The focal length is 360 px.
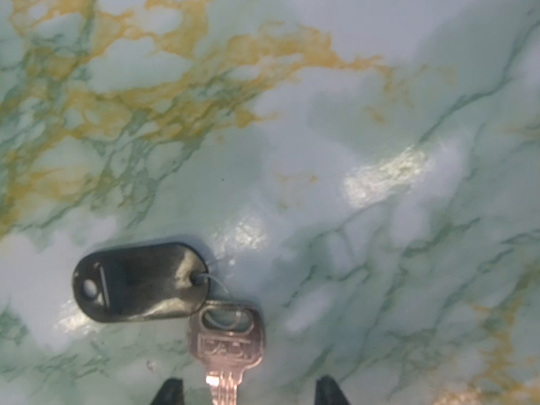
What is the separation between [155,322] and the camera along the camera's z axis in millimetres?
116

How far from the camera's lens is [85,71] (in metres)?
0.108

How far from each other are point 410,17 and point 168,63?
6.8 centimetres

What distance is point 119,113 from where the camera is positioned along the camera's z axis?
0.109 metres

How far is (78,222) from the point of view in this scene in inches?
4.52

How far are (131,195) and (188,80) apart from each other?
0.038 metres

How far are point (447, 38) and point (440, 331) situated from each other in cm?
7.6

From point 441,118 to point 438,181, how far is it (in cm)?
1.6

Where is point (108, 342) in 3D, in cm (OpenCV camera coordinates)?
(-5.4, 4.4, 11.9)

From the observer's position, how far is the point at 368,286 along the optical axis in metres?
0.108

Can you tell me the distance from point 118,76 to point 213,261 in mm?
61

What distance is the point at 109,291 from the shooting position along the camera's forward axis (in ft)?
0.373

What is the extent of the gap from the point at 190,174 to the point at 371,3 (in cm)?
6.7

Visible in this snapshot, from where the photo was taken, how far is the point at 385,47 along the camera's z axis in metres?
0.099

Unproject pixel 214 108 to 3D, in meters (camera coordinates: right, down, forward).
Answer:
(-0.017, -0.026, 0.106)

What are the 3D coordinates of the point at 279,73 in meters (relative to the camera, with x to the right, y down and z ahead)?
(0.003, -0.035, 0.103)

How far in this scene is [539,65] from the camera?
0.096 metres

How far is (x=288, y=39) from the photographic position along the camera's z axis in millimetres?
101
